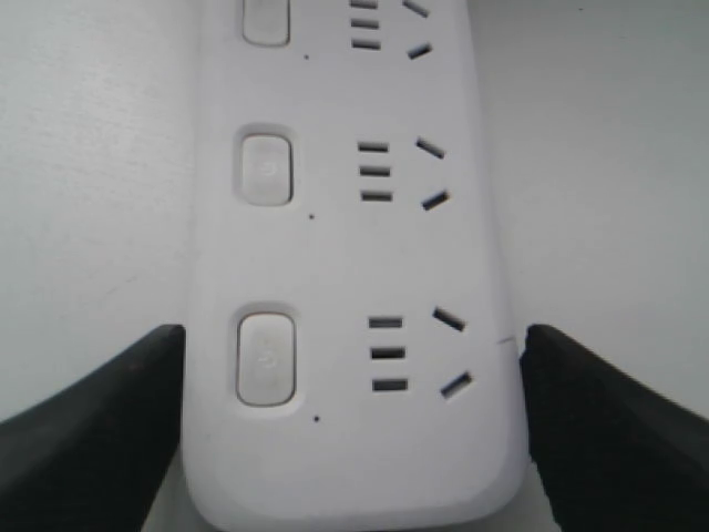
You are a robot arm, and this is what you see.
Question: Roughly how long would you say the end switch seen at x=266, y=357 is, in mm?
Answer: 18mm

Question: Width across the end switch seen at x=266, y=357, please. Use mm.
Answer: 11mm

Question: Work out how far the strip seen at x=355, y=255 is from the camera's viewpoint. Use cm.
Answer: 11.7cm

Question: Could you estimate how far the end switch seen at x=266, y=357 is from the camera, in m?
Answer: 0.108m

